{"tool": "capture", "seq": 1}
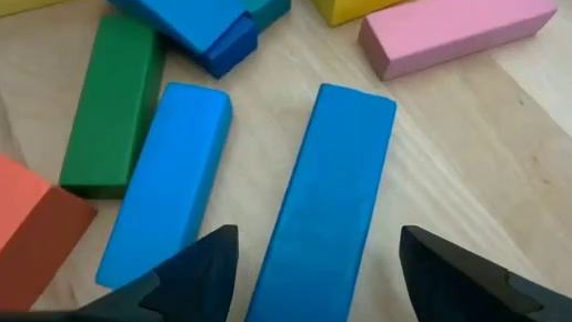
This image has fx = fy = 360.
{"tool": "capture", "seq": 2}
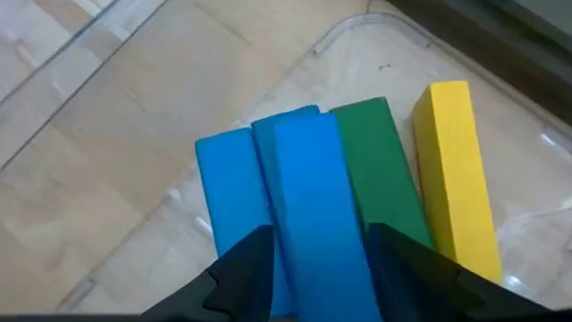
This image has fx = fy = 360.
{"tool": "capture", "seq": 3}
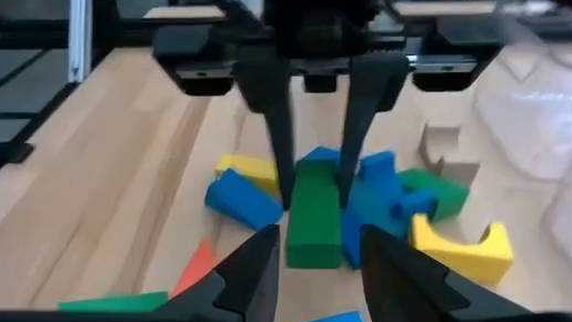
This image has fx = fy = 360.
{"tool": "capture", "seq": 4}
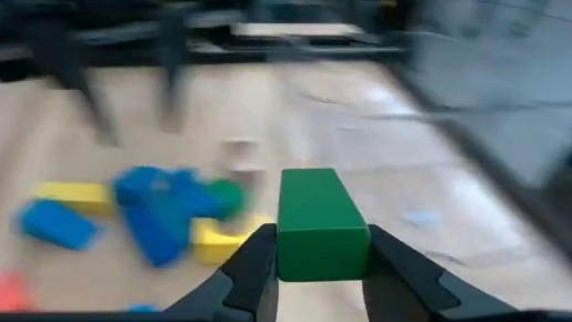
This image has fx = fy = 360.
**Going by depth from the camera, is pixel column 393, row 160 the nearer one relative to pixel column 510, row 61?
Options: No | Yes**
Yes

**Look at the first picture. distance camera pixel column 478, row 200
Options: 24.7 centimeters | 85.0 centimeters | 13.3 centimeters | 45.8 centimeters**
13.3 centimeters

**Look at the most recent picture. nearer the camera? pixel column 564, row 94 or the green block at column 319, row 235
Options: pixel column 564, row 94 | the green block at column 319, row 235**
the green block at column 319, row 235

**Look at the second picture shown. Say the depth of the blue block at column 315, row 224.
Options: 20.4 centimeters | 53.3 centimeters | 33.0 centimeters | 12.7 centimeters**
12.7 centimeters

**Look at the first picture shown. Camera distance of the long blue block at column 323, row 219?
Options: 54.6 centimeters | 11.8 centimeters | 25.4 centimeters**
11.8 centimeters

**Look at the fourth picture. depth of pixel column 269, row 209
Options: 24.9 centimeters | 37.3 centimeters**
37.3 centimeters

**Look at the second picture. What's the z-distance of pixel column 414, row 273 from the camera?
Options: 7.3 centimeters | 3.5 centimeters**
7.3 centimeters

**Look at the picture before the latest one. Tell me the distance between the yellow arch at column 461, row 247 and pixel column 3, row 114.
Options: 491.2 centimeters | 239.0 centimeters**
239.0 centimeters

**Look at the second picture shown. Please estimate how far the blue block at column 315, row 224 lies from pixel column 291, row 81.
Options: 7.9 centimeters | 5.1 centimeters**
7.9 centimeters

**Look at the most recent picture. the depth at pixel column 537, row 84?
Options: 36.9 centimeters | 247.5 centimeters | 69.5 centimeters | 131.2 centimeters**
247.5 centimeters

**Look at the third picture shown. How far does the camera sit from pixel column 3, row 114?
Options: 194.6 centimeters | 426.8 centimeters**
194.6 centimeters

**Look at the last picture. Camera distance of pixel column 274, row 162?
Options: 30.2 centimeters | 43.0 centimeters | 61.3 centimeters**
43.0 centimeters

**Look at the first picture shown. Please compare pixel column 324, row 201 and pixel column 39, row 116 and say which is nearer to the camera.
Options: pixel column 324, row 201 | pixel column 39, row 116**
pixel column 324, row 201

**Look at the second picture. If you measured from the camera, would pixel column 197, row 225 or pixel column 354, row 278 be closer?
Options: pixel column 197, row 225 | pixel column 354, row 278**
pixel column 354, row 278

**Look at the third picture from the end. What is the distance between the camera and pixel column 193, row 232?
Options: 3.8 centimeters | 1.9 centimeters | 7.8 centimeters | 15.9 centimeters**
15.9 centimeters

